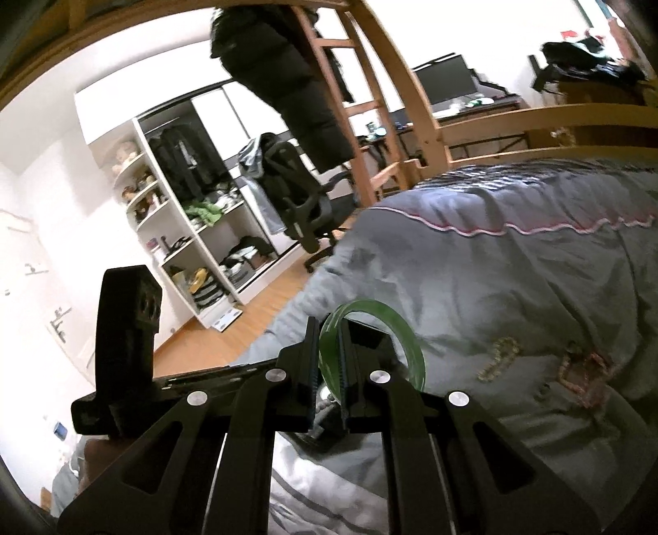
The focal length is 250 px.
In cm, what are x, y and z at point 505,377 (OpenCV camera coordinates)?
(20.9, 13.1, 22.7)

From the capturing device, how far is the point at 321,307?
0.445 m

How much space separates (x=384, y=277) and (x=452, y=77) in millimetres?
1787

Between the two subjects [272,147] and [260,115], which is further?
[260,115]

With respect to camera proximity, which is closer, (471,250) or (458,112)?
(471,250)

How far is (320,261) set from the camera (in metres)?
2.025

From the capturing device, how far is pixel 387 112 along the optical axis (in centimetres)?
82.9

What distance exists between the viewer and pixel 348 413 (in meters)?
0.066

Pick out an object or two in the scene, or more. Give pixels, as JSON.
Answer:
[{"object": "green bangle", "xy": [372, 329]}]

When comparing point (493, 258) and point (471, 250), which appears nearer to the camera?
point (493, 258)

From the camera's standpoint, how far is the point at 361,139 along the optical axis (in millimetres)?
1832

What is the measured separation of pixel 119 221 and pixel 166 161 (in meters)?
0.726

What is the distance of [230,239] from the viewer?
2.478 meters

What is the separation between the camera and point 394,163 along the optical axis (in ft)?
3.070

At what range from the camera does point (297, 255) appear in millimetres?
2418

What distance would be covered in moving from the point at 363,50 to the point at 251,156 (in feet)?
2.845

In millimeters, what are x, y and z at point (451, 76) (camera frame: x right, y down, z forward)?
(872, -1354, 1281)

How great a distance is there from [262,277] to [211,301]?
0.524 meters
